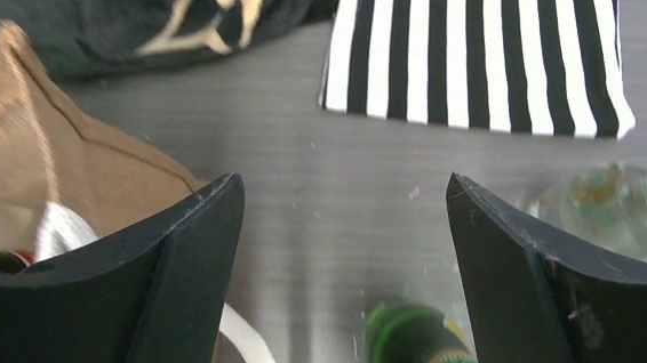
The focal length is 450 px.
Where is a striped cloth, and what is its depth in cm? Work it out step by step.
Location: (500, 41)
Edge pixels: (335, 24), (619, 46)
Size in the image = sqrt((619 - 335)**2 + (46 - 24)**2) = 285 px
Actual size ~ 28.0 cm
Distance from the camera = focal length * actual size / size in the image = 450 * 28.0 / 285 = 44.2 cm
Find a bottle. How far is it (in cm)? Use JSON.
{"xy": [421, 360], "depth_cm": 20.9}
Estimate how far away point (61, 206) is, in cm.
14.6
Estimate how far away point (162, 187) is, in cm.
28.2
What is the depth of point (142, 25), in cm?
32.8
